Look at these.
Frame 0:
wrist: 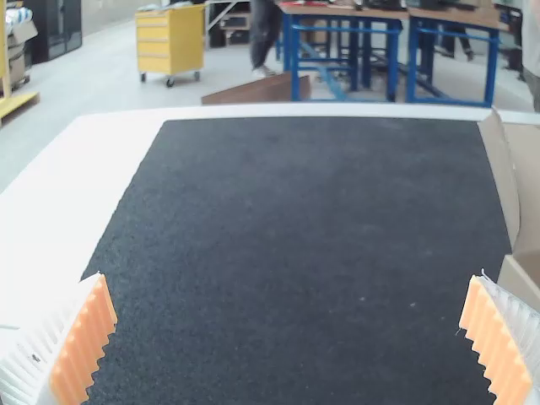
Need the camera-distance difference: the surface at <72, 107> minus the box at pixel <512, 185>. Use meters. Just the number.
3.43

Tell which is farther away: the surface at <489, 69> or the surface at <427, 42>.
surface at <427, 42>

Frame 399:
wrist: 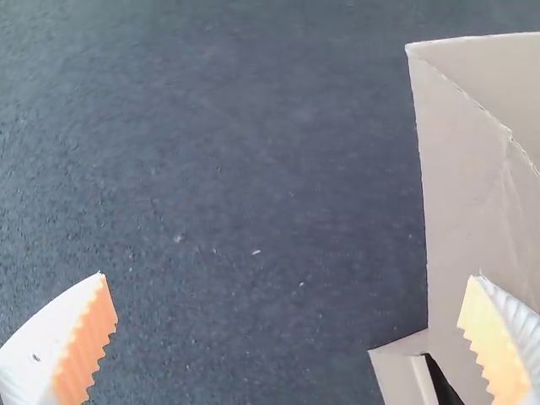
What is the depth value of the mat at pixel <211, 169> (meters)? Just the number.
0.29

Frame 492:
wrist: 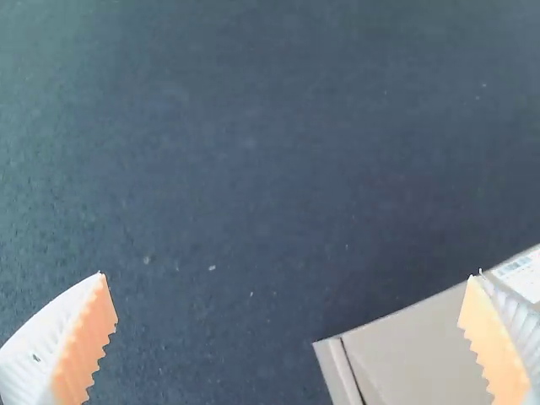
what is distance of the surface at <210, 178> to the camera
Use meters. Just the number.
0.35

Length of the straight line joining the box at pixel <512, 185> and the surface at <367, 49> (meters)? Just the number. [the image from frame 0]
3.75

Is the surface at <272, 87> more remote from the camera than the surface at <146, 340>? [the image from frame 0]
yes

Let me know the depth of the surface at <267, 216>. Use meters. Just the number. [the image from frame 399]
0.29

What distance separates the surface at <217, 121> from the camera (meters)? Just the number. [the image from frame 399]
0.30

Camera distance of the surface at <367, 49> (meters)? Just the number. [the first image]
3.77

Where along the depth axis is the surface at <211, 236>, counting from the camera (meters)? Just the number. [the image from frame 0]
0.53

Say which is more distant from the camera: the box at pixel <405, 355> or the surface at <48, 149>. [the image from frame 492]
surface at <48, 149>

